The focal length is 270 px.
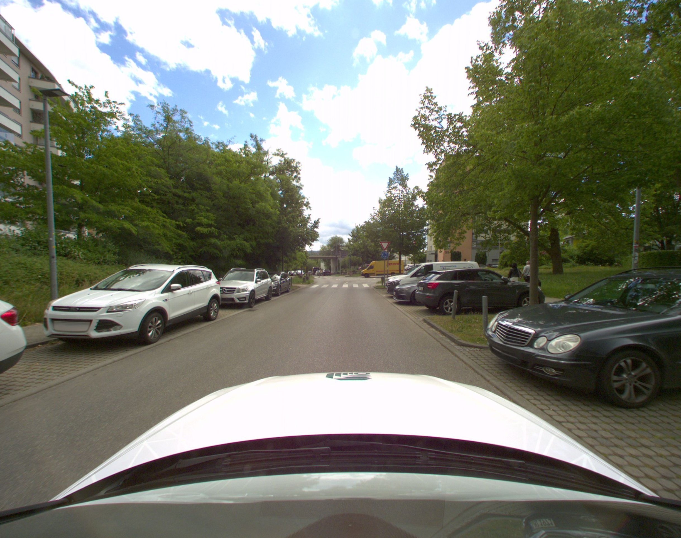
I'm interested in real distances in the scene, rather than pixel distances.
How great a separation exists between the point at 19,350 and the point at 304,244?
63.3ft

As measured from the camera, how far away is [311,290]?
2154 cm

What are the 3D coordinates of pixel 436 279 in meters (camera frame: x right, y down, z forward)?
(3.15, 0.36, 8.79)

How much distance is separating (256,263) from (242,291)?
1577 centimetres

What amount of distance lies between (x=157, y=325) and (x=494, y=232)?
28.6m

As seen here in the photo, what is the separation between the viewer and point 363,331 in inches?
270

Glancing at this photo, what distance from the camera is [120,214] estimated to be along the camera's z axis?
12.5 m

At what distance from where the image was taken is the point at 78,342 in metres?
5.63

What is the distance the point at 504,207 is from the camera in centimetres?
859

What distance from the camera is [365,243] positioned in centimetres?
5434

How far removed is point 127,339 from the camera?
5.40 metres

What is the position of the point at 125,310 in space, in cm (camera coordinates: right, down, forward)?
(-429, 81, 543)

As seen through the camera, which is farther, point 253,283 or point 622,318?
point 253,283

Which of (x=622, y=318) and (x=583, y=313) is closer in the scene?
(x=622, y=318)

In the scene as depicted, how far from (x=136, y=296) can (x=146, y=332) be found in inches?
31.1

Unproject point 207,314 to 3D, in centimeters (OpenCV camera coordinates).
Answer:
(-402, 136, 818)

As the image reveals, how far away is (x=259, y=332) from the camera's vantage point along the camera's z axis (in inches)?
277

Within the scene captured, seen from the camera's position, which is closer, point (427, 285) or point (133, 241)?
point (427, 285)

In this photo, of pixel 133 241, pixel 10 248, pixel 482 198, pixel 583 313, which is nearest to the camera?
pixel 583 313

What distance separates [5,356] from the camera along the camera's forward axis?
3411 millimetres

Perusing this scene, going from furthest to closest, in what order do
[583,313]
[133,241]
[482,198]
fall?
1. [133,241]
2. [482,198]
3. [583,313]

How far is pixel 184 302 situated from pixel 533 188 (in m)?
8.37

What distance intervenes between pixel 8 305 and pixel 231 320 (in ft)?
18.0
